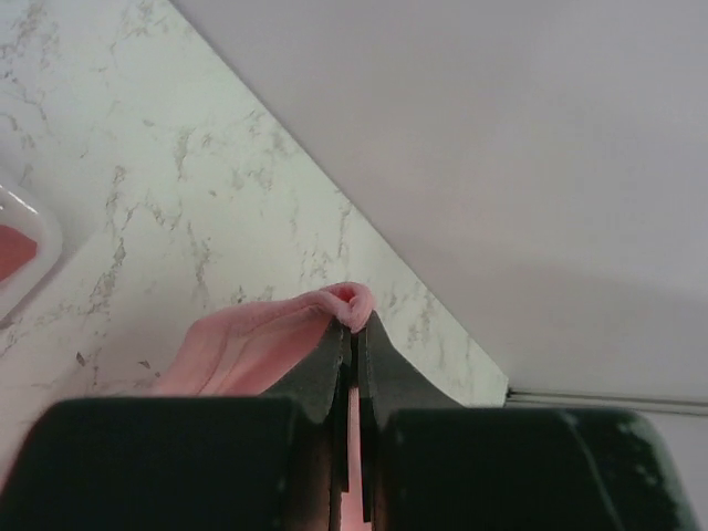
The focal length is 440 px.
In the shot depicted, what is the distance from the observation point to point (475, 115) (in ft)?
1.764

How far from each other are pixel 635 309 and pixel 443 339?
1.163 ft

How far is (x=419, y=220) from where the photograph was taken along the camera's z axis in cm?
72.8

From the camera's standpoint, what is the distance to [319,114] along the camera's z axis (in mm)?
628

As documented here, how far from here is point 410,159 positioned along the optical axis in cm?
63.2

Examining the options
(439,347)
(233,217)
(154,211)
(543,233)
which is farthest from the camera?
(439,347)

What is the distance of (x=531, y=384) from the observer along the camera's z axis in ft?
3.383

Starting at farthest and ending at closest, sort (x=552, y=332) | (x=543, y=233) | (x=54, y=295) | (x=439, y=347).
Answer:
(x=439, y=347)
(x=552, y=332)
(x=543, y=233)
(x=54, y=295)

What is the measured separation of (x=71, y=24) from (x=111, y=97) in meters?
0.085

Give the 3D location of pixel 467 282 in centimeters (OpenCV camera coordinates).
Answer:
(20.1, 2.8, 81.2)

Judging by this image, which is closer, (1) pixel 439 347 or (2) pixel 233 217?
(2) pixel 233 217

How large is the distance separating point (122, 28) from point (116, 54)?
0.126 ft

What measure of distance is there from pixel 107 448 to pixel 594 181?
0.618 meters

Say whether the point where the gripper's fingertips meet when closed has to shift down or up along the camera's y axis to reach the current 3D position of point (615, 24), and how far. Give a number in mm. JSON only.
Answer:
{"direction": "up", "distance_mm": 250}

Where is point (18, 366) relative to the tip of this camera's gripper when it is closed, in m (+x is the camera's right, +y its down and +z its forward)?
(-0.323, 0.076, 0.257)

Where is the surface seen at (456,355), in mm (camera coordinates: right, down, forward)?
(208, 191, 937)

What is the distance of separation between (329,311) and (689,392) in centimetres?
95.3

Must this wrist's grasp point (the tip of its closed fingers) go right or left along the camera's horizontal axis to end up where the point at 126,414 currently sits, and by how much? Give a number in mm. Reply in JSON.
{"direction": "left", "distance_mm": 17}

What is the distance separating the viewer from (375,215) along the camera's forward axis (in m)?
0.756

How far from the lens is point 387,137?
24.24 inches

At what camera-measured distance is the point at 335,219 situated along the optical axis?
0.738 m

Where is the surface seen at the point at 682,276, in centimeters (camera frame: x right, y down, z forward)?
(45.9, 1.2, 61.2)

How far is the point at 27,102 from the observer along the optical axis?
1.456 ft

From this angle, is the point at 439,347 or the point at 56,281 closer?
the point at 56,281

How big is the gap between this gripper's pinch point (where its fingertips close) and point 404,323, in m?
0.686

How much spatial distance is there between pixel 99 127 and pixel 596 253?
68.0 centimetres

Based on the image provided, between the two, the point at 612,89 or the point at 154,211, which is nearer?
the point at 612,89
